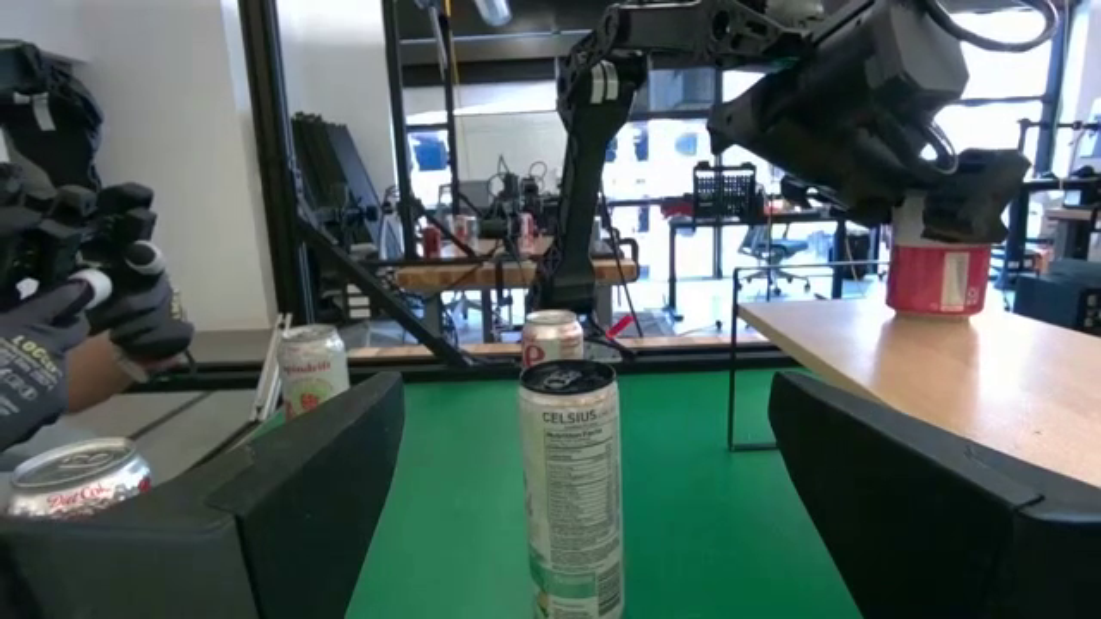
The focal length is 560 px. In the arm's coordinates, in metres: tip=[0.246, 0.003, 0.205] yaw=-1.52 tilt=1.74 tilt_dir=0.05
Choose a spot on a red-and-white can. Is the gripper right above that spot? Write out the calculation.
Red-and-white can: at (936, 277)
Where the gripper would land: below the picture
Offset right in the picture ~ 0.282 m
Offset up in the picture ~ 0.313 m
Picture right, in the arm's axes = (cos(yaw), sin(yaw)) = (cos(-1.52), sin(-1.52)) = (0.051, -0.999)
Picture up, in the arm's axes = (-sin(yaw), cos(yaw)) = (0.999, 0.051)
Move = offset right * picture right + offset up * picture up = 0.282 * (0.051, -0.999) + 0.313 * (0.999, 0.051) = (0.327, -0.266) m
Goal = tip + move = (0.246, 0.003) + (0.327, -0.266) = (0.573, -0.263) m
Length of the move = sqrt(0.327**2 + (-0.266)**2) = 0.422 m
Lined up (within 0.02 m)? 0.422 >= 0.02, so no
